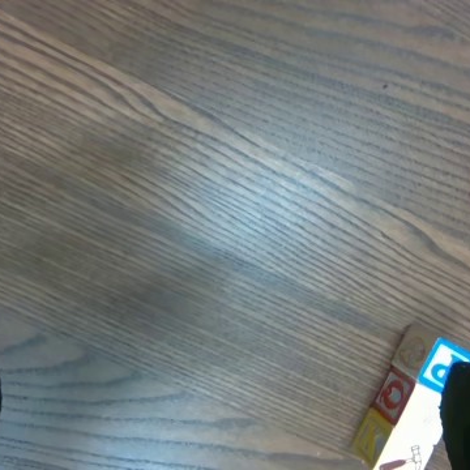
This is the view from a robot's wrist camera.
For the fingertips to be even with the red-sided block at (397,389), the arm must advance 124 mm.
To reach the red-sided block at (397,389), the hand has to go right.
